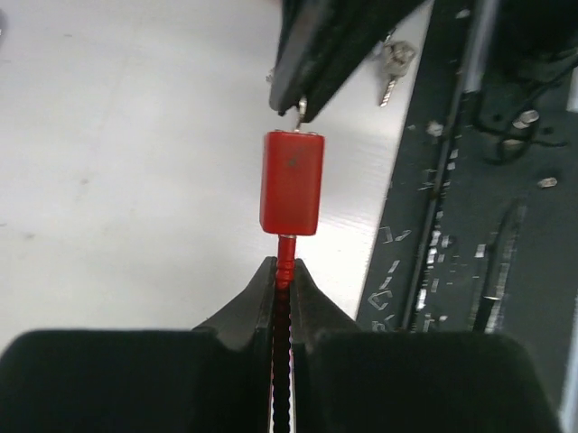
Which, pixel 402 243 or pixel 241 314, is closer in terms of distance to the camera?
pixel 241 314

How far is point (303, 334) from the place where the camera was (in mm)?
72

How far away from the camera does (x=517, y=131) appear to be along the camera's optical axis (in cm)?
28.8

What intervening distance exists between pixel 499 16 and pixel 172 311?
36.9 cm

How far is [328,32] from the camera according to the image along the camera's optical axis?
0.107 meters

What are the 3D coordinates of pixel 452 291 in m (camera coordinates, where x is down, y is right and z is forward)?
(0.056, 0.127, 0.276)

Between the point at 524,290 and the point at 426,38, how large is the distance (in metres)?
0.230

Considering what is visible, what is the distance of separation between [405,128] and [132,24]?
0.800ft

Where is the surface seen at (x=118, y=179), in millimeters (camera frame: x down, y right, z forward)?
(-32, -135, 274)

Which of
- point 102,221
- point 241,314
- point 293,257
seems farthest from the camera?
point 102,221

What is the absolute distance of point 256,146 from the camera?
0.925ft

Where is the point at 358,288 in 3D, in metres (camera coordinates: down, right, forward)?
(0.053, 0.052, 0.274)

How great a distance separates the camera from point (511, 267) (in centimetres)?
27.8

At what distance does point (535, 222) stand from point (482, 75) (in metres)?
0.130

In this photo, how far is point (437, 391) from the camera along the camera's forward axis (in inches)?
1.20

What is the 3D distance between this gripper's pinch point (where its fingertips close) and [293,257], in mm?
30

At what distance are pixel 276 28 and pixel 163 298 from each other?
0.239 metres

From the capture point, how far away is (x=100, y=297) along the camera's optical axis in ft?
0.868

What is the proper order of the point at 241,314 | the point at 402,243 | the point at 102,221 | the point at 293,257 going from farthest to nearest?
the point at 402,243, the point at 102,221, the point at 293,257, the point at 241,314

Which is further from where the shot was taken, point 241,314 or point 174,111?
point 174,111

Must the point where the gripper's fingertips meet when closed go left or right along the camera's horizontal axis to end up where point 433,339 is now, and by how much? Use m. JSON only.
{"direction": "right", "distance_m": 0.018}

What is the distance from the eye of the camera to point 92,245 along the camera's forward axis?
268mm

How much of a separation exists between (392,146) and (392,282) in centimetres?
11.3

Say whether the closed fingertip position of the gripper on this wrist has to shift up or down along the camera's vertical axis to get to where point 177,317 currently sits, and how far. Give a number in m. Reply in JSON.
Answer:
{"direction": "down", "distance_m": 0.055}

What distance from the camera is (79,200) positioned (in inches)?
10.69

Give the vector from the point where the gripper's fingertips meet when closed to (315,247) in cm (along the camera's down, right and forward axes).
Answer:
(0.2, 2.3, 12.7)
